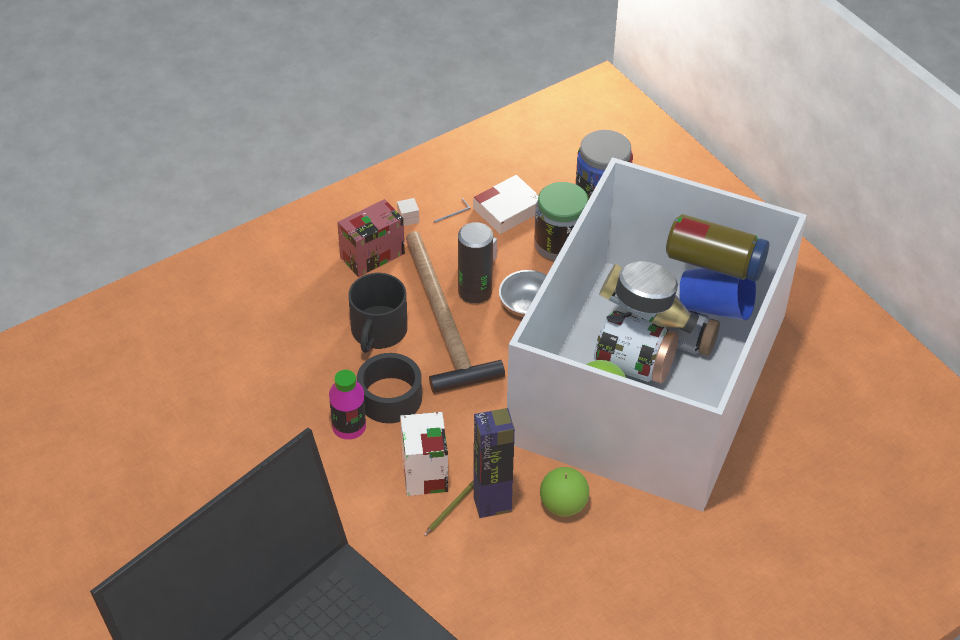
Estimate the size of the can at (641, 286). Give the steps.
Physical size: about 8.3 cm
Edges: (618, 280), (675, 295)
Size in pixels = sqrt((675 - 618)^2 + (295 - 280)^2) = 59 px
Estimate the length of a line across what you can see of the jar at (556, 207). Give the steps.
Physical size: about 11.6 cm
Edges: (535, 247), (571, 183)
Size in pixels = sqrt((571 - 535)^2 + (247 - 183)^2) = 73 px
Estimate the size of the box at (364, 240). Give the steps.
Physical size: about 11.2 cm
Edges: (340, 253), (403, 221)
Size in pixels = sqrt((403 - 340)^2 + (253 - 221)^2) = 71 px
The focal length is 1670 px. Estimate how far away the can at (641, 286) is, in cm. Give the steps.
Distance from the camera = focal length * physical size / size in pixels = 1670 * 8.3 / 59 = 234.9 cm
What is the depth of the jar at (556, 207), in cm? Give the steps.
Distance from the camera = focal length * physical size / size in pixels = 1670 * 11.6 / 73 = 265.4 cm
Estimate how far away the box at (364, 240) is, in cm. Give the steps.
Distance from the camera = focal length * physical size / size in pixels = 1670 * 11.2 / 71 = 263.4 cm
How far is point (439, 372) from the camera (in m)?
2.49
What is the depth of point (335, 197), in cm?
273.7
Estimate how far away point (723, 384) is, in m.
2.48
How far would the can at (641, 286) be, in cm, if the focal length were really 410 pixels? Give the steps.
Distance from the camera = focal length * physical size / size in pixels = 410 * 8.3 / 59 = 57.7 cm
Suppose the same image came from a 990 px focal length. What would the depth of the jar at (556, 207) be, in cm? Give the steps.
Distance from the camera = focal length * physical size / size in pixels = 990 * 11.6 / 73 = 157.3 cm
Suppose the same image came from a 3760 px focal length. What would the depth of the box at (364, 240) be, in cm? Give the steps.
Distance from the camera = focal length * physical size / size in pixels = 3760 * 11.2 / 71 = 593.1 cm
